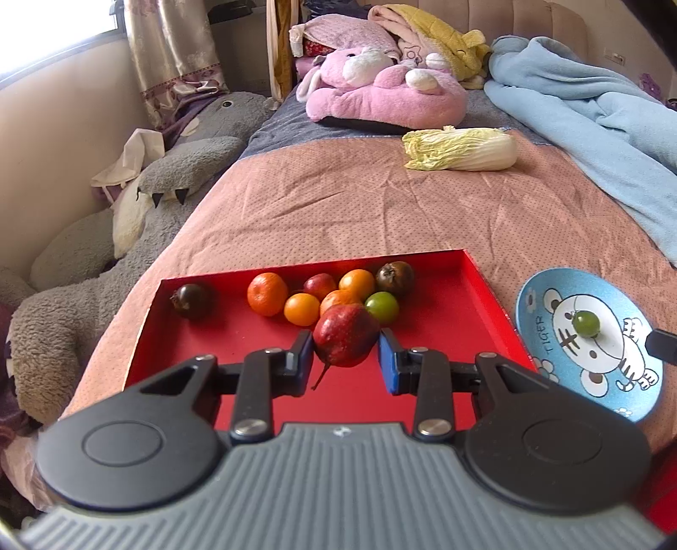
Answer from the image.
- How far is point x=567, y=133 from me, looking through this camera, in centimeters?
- Depth: 51.6 centimeters.
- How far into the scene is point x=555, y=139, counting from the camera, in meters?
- Estimated at 0.572 meters.
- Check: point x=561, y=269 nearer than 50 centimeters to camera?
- Yes.
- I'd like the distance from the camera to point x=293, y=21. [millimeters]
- It's 1073 millimeters away.
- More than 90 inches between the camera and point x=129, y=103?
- No.
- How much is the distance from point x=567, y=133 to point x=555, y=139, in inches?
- It's about 2.2 inches.
